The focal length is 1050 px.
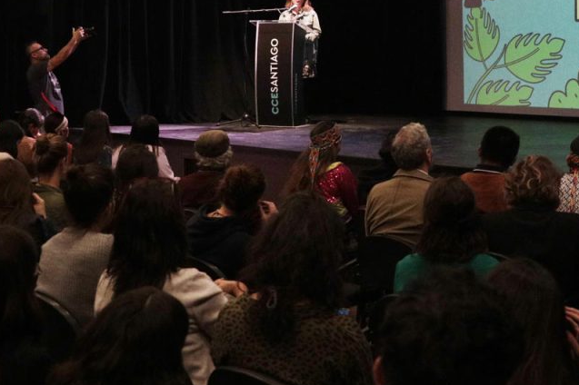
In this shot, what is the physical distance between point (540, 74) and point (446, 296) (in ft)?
28.4

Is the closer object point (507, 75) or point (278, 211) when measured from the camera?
point (278, 211)

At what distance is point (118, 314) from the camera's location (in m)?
1.73

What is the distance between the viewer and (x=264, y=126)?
32.2 feet

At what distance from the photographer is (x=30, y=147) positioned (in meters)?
5.20

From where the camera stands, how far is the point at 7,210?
3.35 metres

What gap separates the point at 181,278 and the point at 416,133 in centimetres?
185

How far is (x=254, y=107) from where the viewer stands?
10.6 m

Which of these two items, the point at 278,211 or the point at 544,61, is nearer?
the point at 278,211

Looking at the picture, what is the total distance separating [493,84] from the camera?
10141 millimetres

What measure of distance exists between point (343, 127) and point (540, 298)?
8331mm

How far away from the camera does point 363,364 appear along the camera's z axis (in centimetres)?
227

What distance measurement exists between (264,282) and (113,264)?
0.59 m

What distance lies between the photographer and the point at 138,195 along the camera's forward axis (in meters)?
2.67

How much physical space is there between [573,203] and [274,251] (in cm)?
204

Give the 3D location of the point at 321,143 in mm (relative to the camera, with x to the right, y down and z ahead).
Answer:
(145, -226, 4725)

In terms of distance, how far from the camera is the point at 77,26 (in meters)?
11.1

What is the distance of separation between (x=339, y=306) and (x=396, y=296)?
90 cm

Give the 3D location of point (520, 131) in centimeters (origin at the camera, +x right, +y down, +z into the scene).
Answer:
(202, -54, 910)

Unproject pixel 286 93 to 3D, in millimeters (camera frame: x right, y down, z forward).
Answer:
(-24, -918, 9671)
